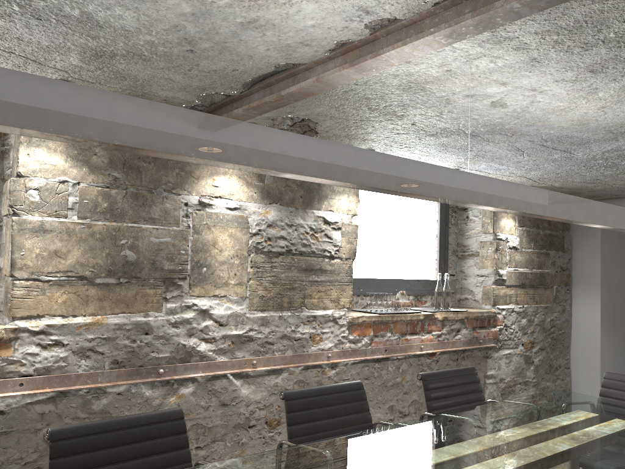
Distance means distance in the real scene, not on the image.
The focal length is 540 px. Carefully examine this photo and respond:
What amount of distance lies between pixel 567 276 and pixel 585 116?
3.21 metres

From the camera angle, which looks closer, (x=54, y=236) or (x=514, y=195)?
(x=514, y=195)

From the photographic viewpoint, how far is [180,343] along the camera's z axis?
9.35 ft

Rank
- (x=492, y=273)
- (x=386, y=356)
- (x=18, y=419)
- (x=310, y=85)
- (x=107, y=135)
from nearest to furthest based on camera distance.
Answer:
(x=107, y=135)
(x=310, y=85)
(x=18, y=419)
(x=386, y=356)
(x=492, y=273)

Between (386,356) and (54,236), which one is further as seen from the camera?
(386,356)

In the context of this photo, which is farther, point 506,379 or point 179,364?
point 506,379

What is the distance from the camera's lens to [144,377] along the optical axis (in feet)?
8.91

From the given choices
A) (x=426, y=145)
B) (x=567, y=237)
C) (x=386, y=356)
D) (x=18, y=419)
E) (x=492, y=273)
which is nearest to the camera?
(x=18, y=419)

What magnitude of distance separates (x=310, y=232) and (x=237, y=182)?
60 centimetres

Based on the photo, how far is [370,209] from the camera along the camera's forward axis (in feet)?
14.1

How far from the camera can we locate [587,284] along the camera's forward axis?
5363 millimetres

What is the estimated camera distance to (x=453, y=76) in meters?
2.14

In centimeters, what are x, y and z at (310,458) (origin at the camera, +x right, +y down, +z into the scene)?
(-1, 79, 190)

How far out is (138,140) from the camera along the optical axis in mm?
1202

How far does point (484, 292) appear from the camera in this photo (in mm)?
4710

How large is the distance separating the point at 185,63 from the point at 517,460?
1932 mm

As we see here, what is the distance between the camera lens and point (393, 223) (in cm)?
447

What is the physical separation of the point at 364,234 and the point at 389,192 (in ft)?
8.24

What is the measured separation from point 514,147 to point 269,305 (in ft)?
5.79

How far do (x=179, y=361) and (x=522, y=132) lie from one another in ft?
7.26

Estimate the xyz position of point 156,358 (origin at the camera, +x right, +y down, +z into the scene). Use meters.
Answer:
(-0.80, 0.64, 2.77)

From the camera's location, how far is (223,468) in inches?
70.1

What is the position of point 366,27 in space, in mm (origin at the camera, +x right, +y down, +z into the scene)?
(174, -667, 1742)
